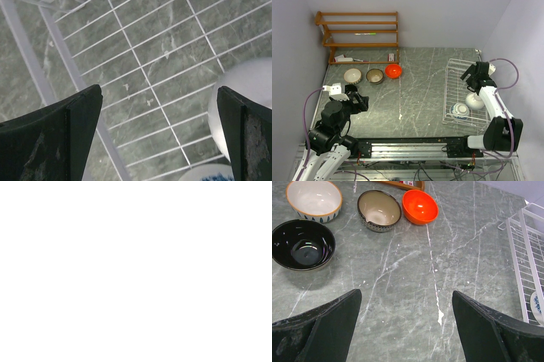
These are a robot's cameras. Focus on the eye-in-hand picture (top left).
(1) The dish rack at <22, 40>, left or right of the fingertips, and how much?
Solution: The lateral shift required before the jaws line up with the dish rack at <22, 40> is 15.0 centimetres left.
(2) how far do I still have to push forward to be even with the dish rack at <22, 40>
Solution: To be level with the dish rack at <22, 40>, the gripper must still advance 7.3 centimetres.
